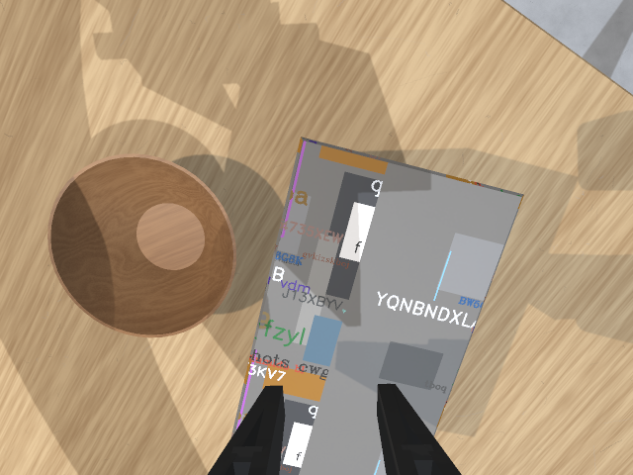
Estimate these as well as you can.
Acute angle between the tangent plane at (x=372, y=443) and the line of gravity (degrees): 90 deg
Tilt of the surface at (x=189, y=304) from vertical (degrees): 37 deg
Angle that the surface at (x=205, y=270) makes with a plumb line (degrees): 39 deg
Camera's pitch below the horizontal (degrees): 78 deg
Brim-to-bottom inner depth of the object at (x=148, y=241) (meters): 0.03 m
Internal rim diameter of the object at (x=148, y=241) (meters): 0.09 m
